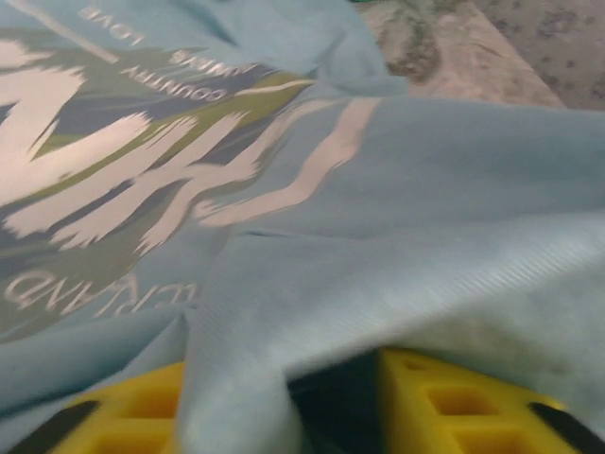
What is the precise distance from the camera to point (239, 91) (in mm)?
288

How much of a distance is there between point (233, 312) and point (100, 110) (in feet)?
0.704

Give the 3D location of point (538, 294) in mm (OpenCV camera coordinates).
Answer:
(41, 12, 65)

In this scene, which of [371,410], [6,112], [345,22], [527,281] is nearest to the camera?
[527,281]

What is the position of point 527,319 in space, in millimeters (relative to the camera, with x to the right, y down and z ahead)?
(39, 16, 66)

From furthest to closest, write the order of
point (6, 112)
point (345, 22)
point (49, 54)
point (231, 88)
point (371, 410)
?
point (345, 22) > point (231, 88) > point (49, 54) > point (6, 112) > point (371, 410)

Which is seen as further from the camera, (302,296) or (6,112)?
(6,112)

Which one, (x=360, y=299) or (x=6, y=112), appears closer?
(x=360, y=299)

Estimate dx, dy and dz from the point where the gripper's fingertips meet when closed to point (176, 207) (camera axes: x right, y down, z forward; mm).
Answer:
(-82, -47, 135)

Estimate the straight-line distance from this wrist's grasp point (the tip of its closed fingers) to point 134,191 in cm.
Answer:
17.9

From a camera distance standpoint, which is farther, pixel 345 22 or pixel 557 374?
pixel 345 22

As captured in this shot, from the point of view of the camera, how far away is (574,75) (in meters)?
0.533

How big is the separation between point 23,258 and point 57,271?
0.64 inches

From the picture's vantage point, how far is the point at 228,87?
0.285 meters

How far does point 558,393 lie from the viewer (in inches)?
2.73

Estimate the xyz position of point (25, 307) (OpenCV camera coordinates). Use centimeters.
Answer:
(-13.6, 3.9, 17.7)

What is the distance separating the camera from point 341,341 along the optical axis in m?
0.068

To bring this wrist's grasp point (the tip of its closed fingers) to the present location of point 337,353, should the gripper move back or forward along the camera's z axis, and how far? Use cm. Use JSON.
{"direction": "back", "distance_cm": 2.4}

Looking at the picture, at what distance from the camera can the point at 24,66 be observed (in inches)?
8.58

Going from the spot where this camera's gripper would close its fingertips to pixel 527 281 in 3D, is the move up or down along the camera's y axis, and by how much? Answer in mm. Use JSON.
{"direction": "up", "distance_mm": 26}

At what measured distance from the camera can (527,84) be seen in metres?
0.483

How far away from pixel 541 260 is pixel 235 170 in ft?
0.686

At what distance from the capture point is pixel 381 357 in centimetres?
8.5

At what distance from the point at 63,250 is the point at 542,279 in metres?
0.216

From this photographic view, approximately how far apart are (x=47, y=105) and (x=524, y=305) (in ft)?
0.847

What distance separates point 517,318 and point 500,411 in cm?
1.6

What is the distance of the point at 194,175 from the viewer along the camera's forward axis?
0.242m
